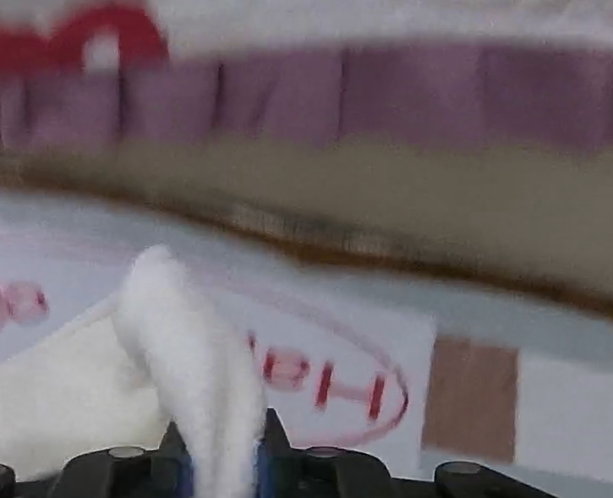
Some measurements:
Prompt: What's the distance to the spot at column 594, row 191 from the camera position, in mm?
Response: It's 293 millimetres away.

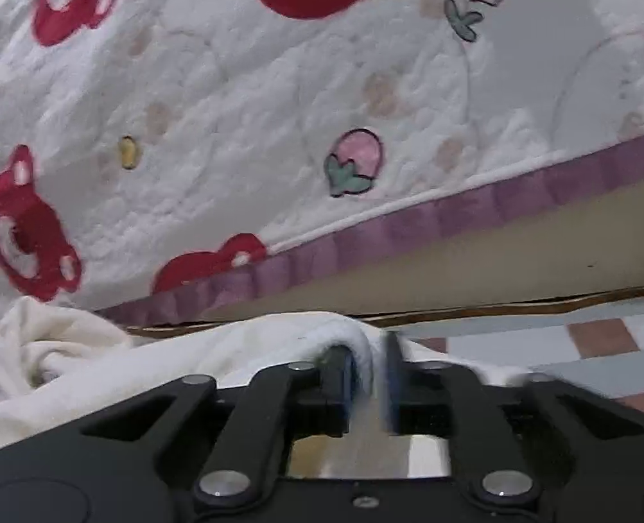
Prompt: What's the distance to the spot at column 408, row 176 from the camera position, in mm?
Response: It's 490 millimetres away.

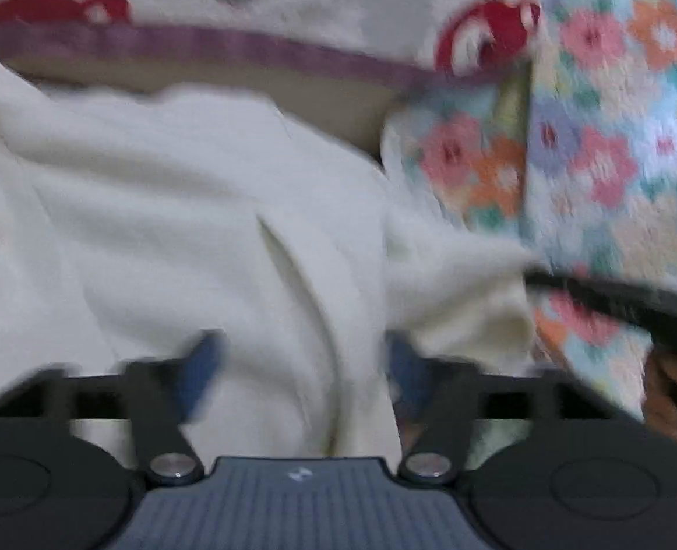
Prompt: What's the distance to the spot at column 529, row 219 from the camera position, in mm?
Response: It's 821 millimetres away.

